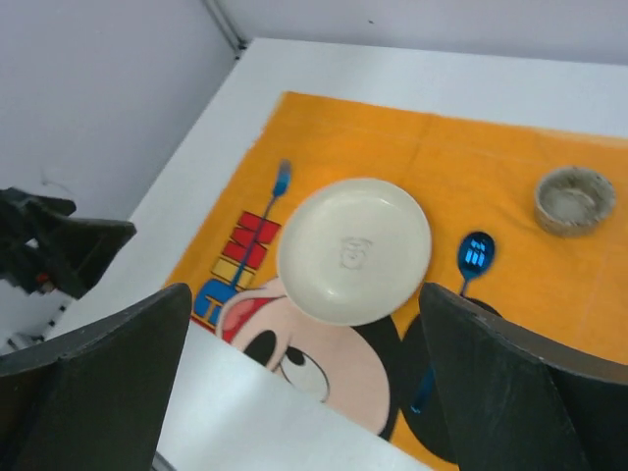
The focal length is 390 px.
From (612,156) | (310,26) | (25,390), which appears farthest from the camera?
(310,26)

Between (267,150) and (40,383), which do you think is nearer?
(40,383)

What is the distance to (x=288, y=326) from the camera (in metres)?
0.493

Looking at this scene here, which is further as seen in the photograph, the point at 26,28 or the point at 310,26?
the point at 310,26

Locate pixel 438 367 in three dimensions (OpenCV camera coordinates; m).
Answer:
(0.042, 0.043, 0.129)

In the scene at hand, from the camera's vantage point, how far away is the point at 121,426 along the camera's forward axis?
0.095 meters

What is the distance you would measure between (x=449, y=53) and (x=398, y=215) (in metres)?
0.294

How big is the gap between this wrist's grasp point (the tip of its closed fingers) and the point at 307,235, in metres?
0.387

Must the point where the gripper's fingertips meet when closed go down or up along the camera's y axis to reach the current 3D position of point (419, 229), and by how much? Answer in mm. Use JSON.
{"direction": "up", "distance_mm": 32}

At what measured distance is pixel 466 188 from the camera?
19.08 inches

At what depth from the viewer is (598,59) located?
0.500m

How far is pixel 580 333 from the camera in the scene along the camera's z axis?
0.374 meters

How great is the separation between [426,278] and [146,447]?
1.277 ft

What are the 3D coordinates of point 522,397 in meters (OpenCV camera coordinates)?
(0.043, 0.033, 0.078)

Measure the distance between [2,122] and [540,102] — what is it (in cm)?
77.7

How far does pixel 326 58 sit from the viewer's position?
696 millimetres

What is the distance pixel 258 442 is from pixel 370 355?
165 mm

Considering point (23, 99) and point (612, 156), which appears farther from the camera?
point (23, 99)

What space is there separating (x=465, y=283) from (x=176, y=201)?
0.492 m

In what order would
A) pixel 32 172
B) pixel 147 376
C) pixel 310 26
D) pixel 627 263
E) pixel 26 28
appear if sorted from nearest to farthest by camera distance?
1. pixel 147 376
2. pixel 627 263
3. pixel 26 28
4. pixel 32 172
5. pixel 310 26

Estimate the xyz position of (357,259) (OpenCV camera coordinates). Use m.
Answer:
(0.056, 0.027, 0.496)

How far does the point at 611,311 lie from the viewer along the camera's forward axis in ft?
1.224

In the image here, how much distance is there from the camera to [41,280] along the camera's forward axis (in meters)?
0.305

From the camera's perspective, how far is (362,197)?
52.6 centimetres

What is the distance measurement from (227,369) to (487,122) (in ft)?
1.567

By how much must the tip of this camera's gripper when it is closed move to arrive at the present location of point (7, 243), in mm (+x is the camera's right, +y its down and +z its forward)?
(-224, -16, 133)

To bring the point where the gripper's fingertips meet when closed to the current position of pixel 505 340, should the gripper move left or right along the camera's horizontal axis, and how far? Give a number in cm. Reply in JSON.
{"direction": "right", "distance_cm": 4.9}
